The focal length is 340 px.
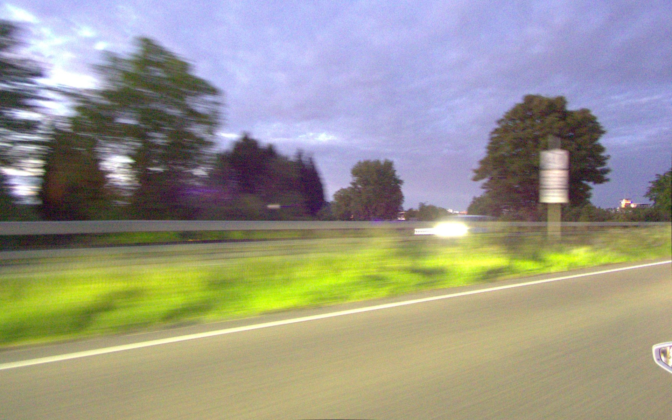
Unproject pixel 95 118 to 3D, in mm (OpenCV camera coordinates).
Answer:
(-10917, -4040, 15446)

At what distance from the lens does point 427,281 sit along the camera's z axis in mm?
6944

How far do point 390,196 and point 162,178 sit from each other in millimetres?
57066

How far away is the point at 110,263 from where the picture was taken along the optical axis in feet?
18.1

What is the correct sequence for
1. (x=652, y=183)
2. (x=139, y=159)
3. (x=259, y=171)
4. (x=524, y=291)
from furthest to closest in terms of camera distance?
1. (x=652, y=183)
2. (x=259, y=171)
3. (x=139, y=159)
4. (x=524, y=291)

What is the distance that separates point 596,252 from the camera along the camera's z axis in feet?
34.5

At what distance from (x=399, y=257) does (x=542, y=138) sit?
102ft

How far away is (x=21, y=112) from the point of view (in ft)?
49.9

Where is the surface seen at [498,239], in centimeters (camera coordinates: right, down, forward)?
(549, 89, 1183)

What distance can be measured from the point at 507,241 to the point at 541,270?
361cm

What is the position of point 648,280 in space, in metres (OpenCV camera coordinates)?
(7.13, 1.51, 7.94)

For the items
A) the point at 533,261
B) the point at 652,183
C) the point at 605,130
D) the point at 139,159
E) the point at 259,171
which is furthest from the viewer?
the point at 652,183

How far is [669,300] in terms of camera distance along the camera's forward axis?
6.17 meters

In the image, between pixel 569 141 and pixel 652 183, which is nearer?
pixel 569 141

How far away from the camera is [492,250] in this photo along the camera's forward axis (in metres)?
8.53

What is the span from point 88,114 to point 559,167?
1866cm

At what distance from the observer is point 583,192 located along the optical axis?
3582cm

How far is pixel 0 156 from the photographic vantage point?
14.6 meters

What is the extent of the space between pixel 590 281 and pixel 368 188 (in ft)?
210

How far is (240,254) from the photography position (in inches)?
273

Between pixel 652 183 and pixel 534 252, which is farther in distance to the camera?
pixel 652 183

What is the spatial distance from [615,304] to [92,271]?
8.54 m

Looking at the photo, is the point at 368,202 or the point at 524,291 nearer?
the point at 524,291
